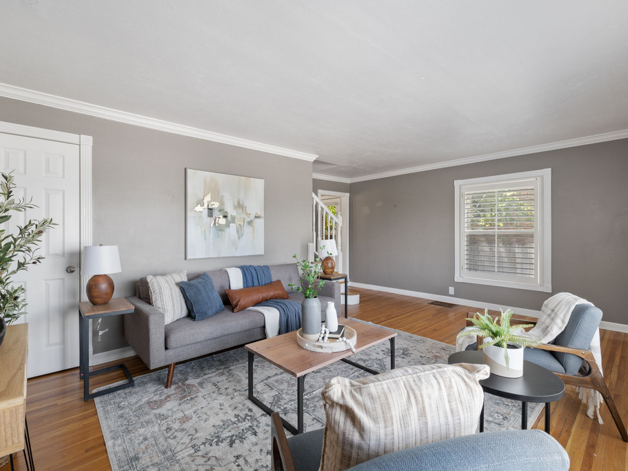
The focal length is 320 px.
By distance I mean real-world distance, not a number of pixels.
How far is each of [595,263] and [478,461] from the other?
15.9 ft

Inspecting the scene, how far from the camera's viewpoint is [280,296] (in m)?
3.68

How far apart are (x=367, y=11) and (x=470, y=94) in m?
1.50

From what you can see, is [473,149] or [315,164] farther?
[315,164]

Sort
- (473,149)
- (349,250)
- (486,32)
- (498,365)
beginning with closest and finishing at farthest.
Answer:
1. (498,365)
2. (486,32)
3. (473,149)
4. (349,250)

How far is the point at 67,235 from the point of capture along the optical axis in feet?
9.52

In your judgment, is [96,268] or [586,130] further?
[586,130]

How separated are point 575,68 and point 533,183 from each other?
2649 millimetres

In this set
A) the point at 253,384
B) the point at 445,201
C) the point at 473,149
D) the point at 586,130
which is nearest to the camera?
the point at 253,384

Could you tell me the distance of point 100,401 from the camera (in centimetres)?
239

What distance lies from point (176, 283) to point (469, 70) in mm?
3150

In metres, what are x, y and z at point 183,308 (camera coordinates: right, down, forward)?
(-1.26, 0.70, 3.01)

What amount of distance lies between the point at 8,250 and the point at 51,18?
138 centimetres

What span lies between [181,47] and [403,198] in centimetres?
489

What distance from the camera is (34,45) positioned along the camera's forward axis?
6.67 ft

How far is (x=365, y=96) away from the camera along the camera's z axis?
2.82 meters

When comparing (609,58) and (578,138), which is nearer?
(609,58)

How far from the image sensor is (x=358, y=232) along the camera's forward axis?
702 centimetres

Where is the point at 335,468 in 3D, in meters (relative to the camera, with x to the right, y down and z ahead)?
(0.06, 0.62, 0.84)

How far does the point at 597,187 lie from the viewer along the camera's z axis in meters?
4.11

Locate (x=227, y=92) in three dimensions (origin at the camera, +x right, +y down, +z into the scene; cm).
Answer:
(-75, -123, 270)

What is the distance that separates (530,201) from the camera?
4.66 metres

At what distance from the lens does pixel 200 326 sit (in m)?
2.78
